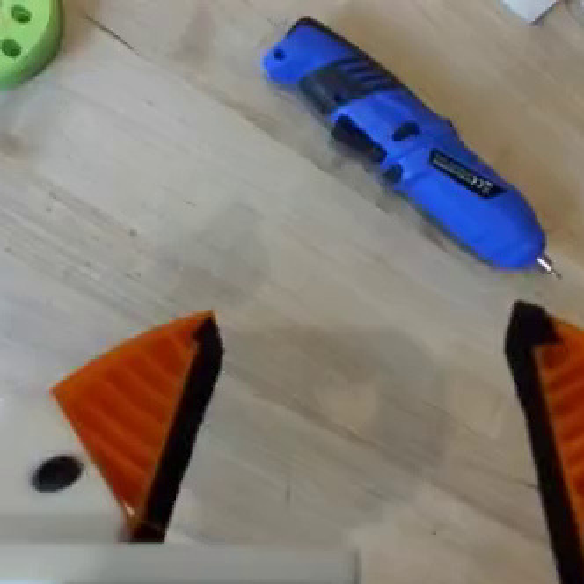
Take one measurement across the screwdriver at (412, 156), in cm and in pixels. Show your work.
Actual size ≈ 5.3 cm
Endpoints: (390, 183), (445, 117)
Size in pixels = √((445 − 390)² + (183 − 117)²) = 86 px
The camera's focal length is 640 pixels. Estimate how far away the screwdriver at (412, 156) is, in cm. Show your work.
Distance from the camera = focal length × actual size ÷ size in pixels = 640 × 5.3 ÷ 86 = 39.4 cm
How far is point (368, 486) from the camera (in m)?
0.40
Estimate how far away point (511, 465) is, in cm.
43.2
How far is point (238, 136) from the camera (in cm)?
39.5
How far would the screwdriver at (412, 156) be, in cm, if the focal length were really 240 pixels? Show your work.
Distance from the camera = focal length × actual size ÷ size in pixels = 240 × 5.3 ÷ 86 = 14.8 cm
